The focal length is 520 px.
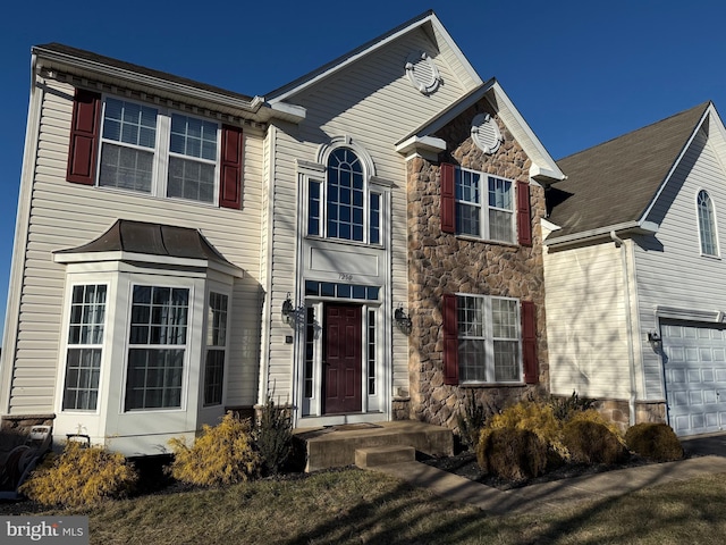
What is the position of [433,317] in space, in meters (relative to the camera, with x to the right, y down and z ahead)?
(1.41, 0.89, 10.28)

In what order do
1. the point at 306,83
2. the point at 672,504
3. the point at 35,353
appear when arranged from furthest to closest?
1. the point at 306,83
2. the point at 35,353
3. the point at 672,504

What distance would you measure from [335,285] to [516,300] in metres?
4.35

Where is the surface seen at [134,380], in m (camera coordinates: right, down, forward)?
(-3.22, 1.53, 7.26)

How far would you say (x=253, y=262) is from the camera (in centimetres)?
920

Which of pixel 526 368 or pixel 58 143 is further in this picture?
pixel 526 368

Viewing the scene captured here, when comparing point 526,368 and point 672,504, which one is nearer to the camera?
point 672,504

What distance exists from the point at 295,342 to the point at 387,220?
3101 millimetres

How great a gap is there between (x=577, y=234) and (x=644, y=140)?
448cm

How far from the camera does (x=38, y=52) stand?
24.5ft

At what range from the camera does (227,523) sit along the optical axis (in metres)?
5.25

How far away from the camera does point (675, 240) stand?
11.3 metres

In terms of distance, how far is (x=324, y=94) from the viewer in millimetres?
10016

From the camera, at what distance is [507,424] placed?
8.91m

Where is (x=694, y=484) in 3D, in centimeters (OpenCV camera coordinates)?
(431, 275, 670)

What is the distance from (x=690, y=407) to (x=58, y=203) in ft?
40.9

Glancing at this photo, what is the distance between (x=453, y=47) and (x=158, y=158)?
7067 mm

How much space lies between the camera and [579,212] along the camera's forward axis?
38.7 ft

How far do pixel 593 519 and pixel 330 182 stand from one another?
689cm

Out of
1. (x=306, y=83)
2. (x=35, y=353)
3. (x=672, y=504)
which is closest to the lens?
(x=672, y=504)

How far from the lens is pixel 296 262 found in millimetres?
9172

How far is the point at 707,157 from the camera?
42.0 ft

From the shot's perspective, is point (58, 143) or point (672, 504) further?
point (58, 143)
